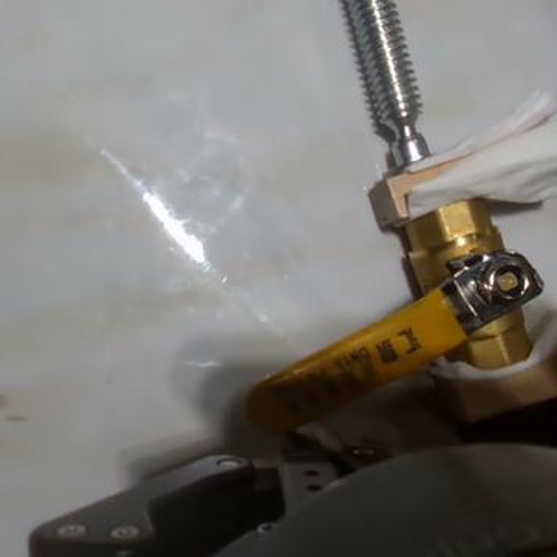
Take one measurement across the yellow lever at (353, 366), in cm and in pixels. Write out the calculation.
Actual size ≈ 9.6 cm
Opposite edges: (254, 426), (528, 263)
Size in the image = √((528 − 254)² + (426 − 263)²) = 319 px
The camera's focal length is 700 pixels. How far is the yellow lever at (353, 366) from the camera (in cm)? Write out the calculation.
Distance = focal length × actual size ÷ size in the image = 700 × 9.6 ÷ 319 = 21.1 cm
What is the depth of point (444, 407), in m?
0.258
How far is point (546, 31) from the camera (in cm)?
26.2
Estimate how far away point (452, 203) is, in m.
0.233
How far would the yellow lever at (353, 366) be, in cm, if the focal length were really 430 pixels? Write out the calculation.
Distance = focal length × actual size ÷ size in the image = 430 × 9.6 ÷ 319 = 12.9 cm
